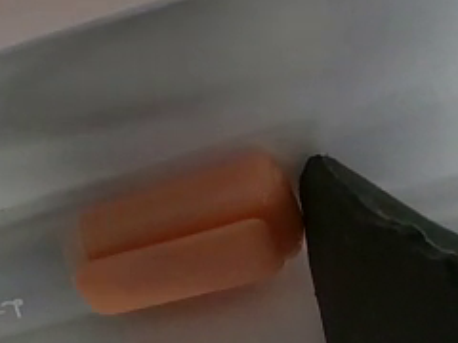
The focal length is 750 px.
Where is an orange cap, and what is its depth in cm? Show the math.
Location: (220, 227)
Opposite edges: (77, 276), (296, 203)
Size in the image = √((296 − 77)² + (276 − 203)²) = 231 px
Physical size ≈ 4.5 cm
Depth = focal length × physical size / size in the image = 750 × 4.5 / 231 = 14.6 cm
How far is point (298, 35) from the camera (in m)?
0.136
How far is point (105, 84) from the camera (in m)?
0.144
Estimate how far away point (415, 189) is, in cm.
15.2
